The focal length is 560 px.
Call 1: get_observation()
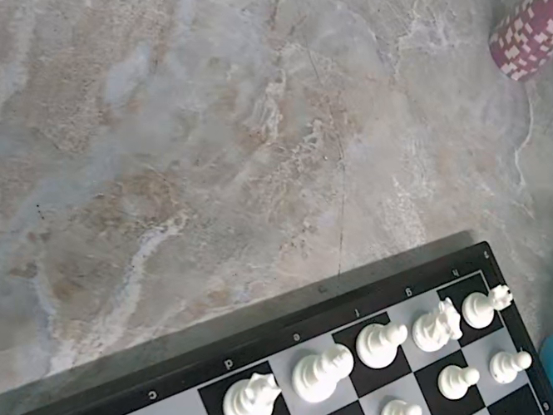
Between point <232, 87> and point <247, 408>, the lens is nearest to point <247, 408>.
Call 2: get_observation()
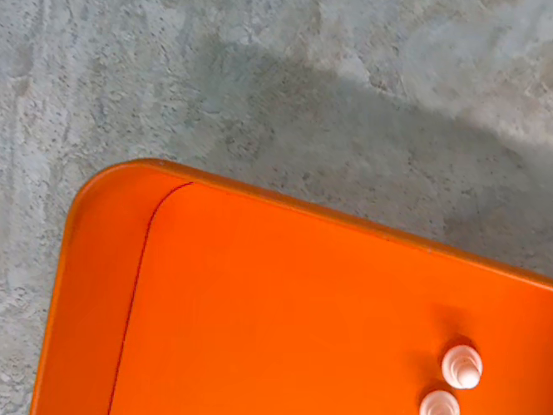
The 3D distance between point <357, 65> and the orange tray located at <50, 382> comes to 0.14m.
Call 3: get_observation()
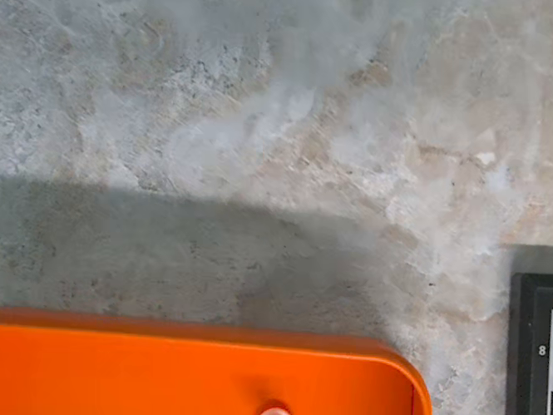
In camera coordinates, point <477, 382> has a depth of 0.23m.
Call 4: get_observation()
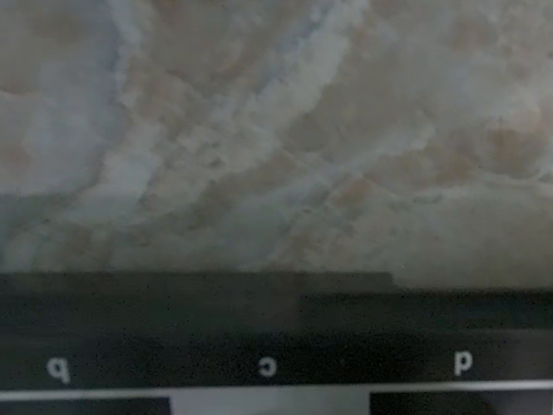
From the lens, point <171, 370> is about 0.09m away.
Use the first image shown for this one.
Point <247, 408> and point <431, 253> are 0.14m apart.
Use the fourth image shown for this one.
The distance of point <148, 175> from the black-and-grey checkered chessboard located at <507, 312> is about 0.07m.
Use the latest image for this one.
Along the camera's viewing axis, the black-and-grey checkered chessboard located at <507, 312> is 0.08m out.
